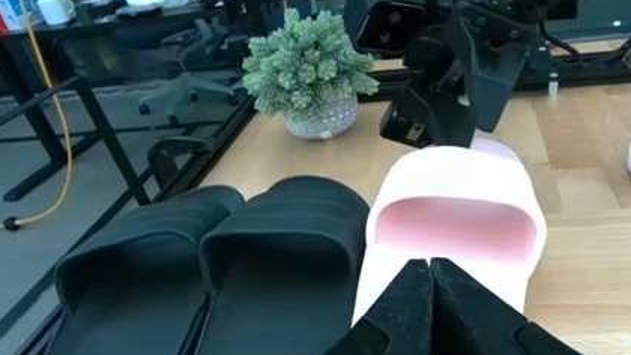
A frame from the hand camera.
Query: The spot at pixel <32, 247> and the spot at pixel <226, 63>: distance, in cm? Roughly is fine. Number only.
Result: 163
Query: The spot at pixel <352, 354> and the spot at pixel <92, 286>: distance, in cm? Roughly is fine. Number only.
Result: 29
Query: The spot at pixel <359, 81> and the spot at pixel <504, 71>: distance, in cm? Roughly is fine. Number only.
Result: 27
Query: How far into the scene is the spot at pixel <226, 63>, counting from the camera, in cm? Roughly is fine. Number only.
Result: 335
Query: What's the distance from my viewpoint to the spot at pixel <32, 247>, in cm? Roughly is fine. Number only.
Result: 228
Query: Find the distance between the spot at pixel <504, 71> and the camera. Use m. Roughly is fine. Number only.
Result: 0.31
